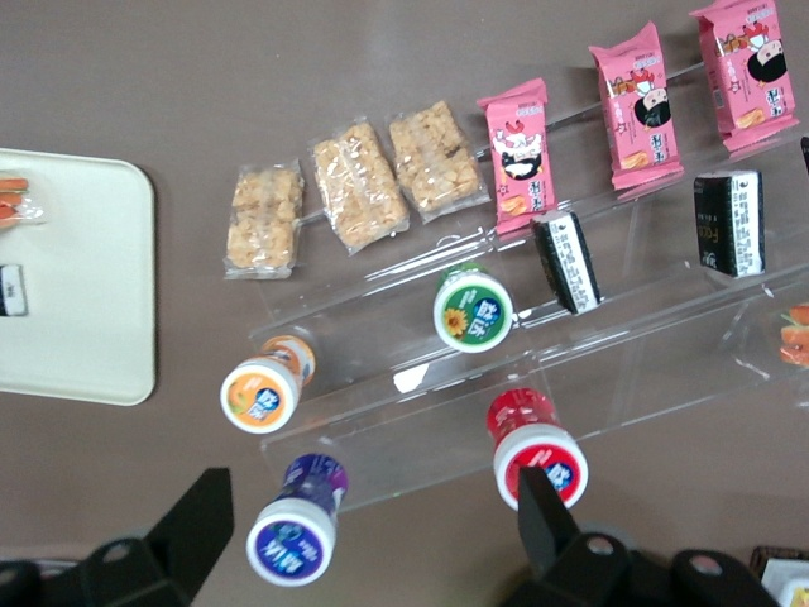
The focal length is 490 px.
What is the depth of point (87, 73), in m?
0.484
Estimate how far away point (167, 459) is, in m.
0.566
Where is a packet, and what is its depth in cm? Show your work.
Pixel: (645, 152)
Endpoints: (604, 111), (668, 99)
Apparent size = √((668 − 604)² + (111 − 99)²) = 65 px
Physical size ≈ 5.1 cm
Depth = focal length × physical size ÷ apparent size = 490 × 5.1 ÷ 65 = 38.4 cm
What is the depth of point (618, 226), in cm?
48.4
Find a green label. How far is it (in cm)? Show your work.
Pixel: (473, 316)
Endpoints: (452, 294), (494, 336)
Apparent size = √((494 − 452)² + (336 − 294)²) = 59 px
Physical size ≈ 4.2 cm
Depth = focal length × physical size ÷ apparent size = 490 × 4.2 ÷ 59 = 34.9 cm
